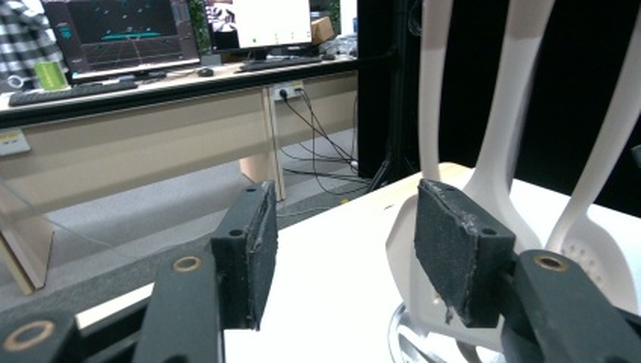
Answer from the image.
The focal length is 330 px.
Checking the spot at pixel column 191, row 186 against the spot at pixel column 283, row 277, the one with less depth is the spot at pixel column 283, row 277.
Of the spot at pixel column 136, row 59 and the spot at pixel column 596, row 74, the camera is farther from the spot at pixel column 136, row 59.
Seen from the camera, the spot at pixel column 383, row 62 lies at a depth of 4.7 ft.
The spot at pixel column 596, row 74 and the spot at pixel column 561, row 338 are 4.3 ft apart.
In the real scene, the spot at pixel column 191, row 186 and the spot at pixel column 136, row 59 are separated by 2.9 ft, point to point.
